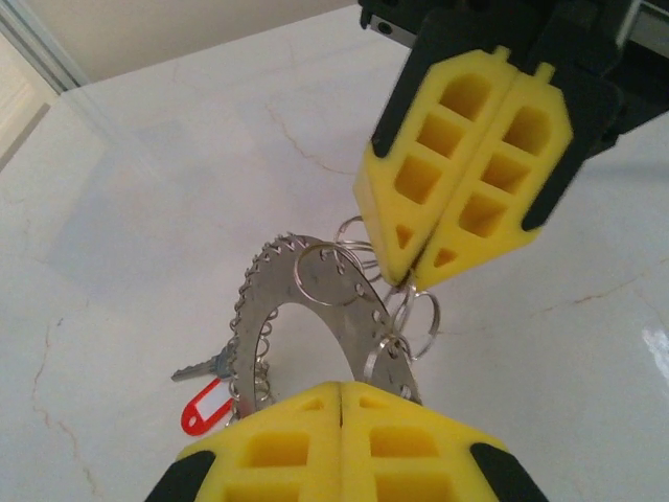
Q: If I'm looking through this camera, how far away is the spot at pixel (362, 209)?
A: About 125 millimetres from the camera.
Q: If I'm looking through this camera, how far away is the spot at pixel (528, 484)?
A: About 54 millimetres from the camera.
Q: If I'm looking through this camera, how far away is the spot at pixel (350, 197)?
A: About 303 millimetres from the camera.
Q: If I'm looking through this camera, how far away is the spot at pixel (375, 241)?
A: About 121 millimetres from the camera.
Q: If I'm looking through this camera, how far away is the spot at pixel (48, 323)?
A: About 317 millimetres from the camera.
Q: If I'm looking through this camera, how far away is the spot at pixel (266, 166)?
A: About 357 millimetres from the camera.
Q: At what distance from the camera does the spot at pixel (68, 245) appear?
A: Estimated at 373 millimetres.
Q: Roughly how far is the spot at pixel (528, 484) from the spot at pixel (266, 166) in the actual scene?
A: It's about 331 millimetres.
